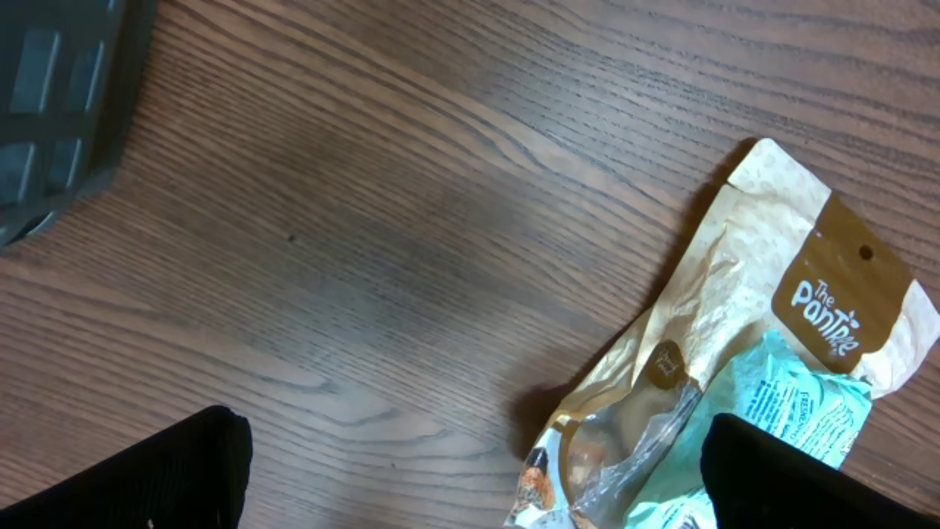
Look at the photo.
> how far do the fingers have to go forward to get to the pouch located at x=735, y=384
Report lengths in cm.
8.8 centimetres
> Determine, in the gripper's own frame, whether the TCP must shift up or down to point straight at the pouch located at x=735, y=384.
down
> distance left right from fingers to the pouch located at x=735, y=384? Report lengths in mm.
right by 113 millimetres
